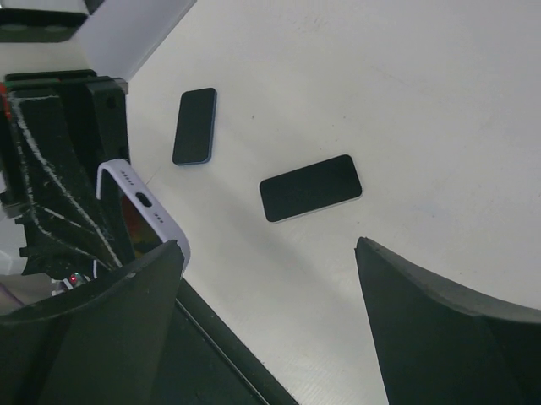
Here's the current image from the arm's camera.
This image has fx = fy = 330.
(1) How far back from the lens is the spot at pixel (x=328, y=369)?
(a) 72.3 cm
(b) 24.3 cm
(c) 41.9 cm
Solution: c
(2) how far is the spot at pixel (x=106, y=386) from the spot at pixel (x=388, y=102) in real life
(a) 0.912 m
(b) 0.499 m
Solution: b
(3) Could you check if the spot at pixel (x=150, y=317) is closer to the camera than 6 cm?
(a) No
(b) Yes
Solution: a
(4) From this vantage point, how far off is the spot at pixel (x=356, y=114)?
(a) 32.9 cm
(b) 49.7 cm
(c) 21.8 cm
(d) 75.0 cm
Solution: b
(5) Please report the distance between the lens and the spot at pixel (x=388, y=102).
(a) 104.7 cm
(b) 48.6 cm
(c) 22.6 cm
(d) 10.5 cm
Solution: b
